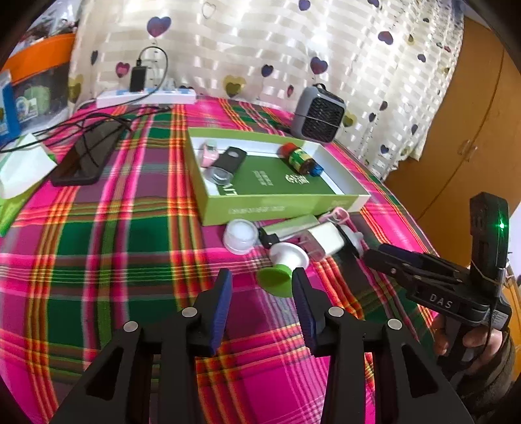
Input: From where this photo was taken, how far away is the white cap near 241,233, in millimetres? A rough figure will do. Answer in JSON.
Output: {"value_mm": 165}
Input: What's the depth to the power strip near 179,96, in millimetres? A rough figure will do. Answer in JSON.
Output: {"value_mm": 377}
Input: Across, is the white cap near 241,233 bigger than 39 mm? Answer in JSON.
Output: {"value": false}
